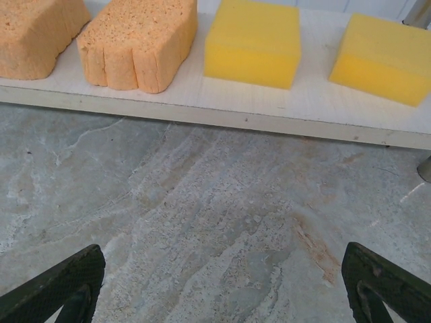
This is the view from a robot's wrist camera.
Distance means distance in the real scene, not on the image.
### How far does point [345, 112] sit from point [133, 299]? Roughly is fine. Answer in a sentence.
I get 20 centimetres.

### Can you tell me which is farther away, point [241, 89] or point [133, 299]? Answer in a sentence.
That's point [241, 89].

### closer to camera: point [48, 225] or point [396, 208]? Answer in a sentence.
Point [48, 225] is in front.

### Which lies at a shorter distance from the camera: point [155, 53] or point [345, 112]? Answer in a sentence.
The closer one is point [155, 53].

